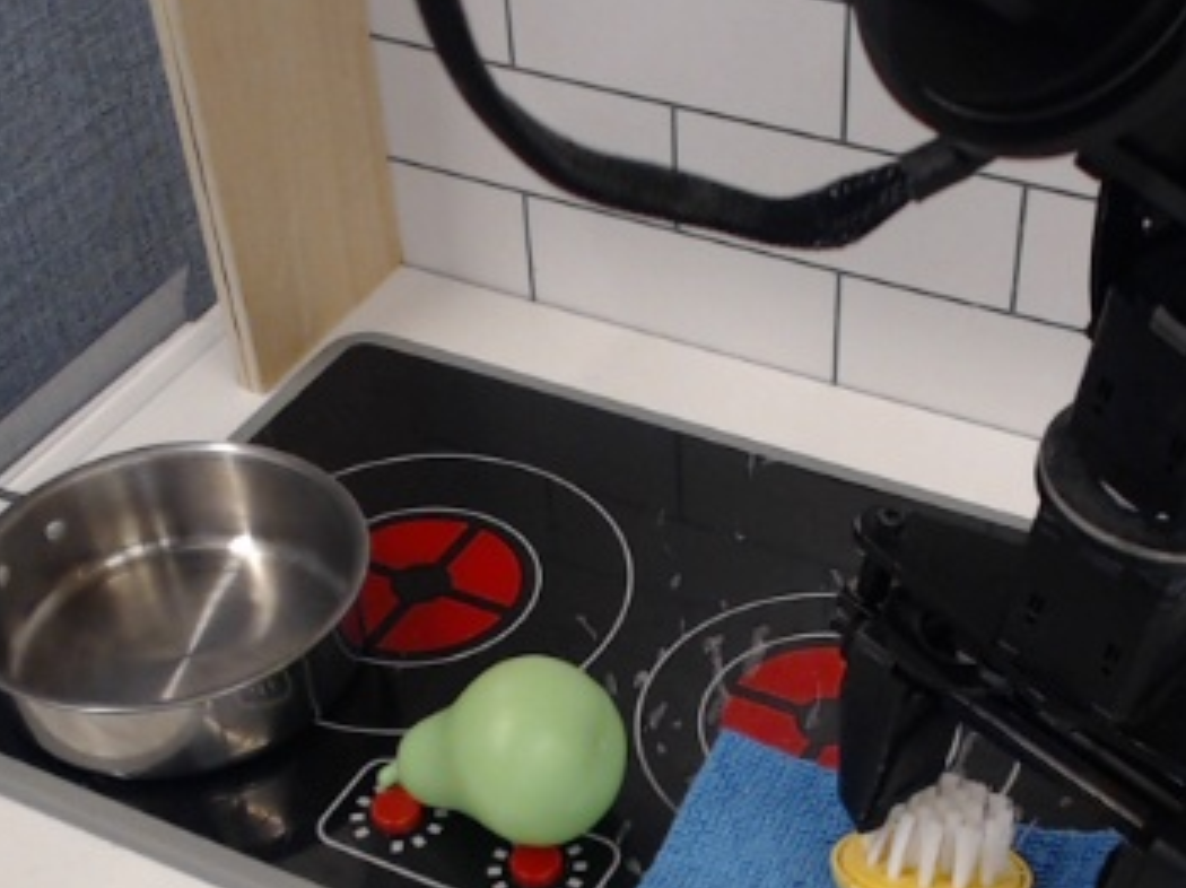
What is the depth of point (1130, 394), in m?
0.32
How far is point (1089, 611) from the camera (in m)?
0.35
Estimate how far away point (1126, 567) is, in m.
0.34
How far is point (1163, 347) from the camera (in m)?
0.31
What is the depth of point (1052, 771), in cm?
38.7
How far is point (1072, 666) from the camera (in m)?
0.36
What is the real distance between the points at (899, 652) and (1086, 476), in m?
0.07
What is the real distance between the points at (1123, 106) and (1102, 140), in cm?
0.5
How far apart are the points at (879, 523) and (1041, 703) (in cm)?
4.9
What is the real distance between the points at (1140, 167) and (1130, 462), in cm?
7.7
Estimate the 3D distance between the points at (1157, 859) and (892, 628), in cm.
6.7
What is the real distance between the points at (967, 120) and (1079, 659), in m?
0.14
